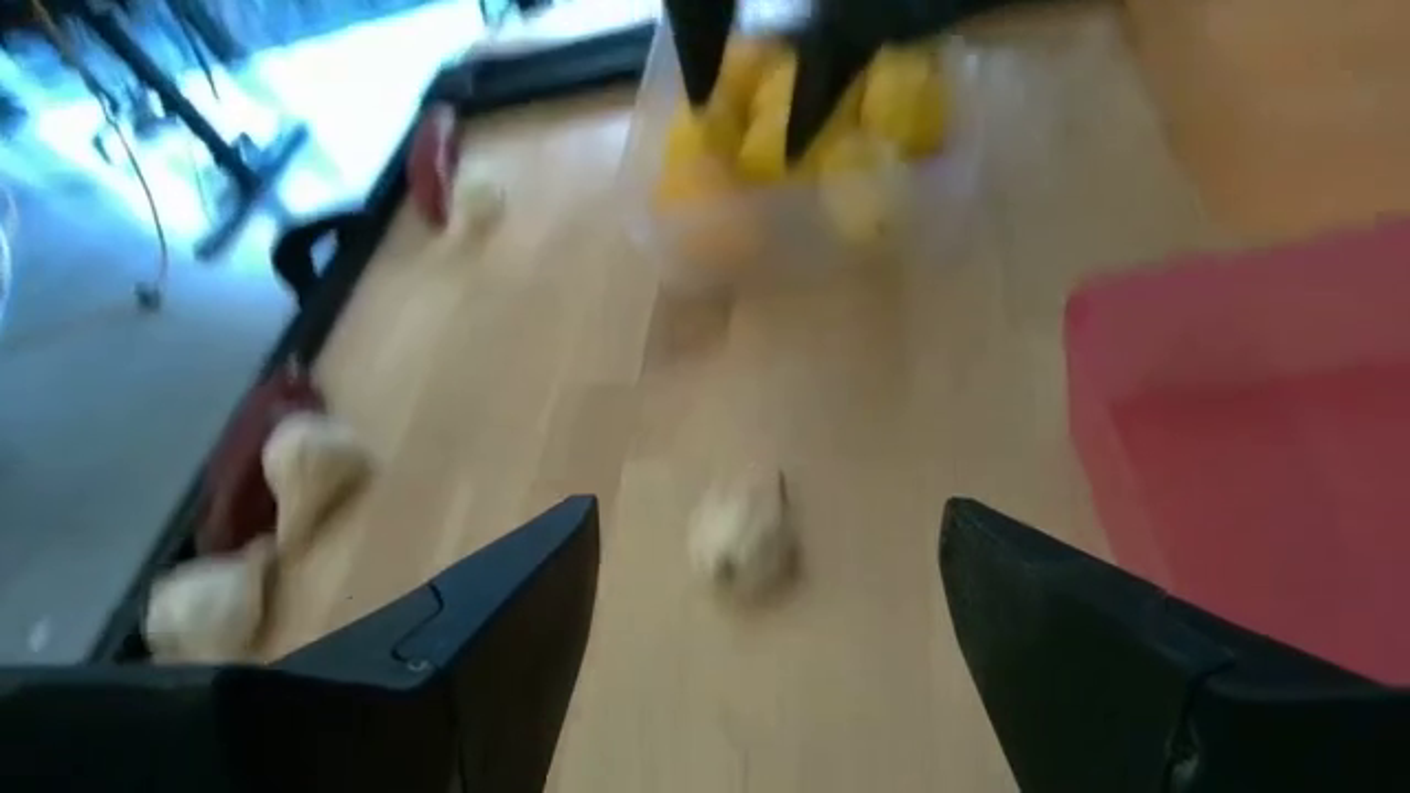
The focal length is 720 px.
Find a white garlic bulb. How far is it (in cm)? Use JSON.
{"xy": [316, 459], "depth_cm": 36.8}
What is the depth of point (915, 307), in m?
0.362
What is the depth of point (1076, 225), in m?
0.364
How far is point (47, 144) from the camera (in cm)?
341.4
